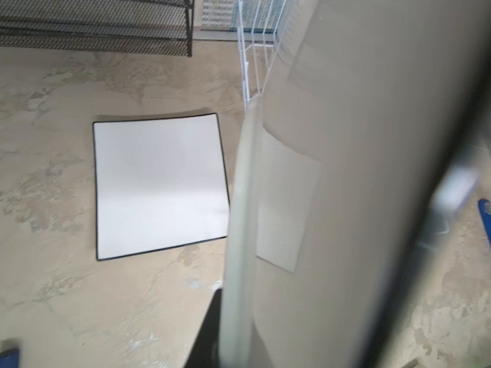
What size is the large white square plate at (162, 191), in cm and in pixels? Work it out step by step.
Actual span ≈ 21.9 cm
Edges: (96, 191), (226, 181)
Span in pixels = √((226 - 96)² + (191 - 181)²) = 130 px
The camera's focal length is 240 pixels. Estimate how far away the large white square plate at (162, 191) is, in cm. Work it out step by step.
Depth = focal length × actual span / span in pixels = 240 × 21.9 / 130 = 40.4 cm
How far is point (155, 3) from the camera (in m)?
0.427
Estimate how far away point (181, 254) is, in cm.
40.9
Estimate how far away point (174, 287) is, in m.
0.396
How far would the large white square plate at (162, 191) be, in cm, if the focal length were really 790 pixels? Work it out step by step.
Depth = focal length × actual span / span in pixels = 790 × 21.9 / 130 = 133.1 cm
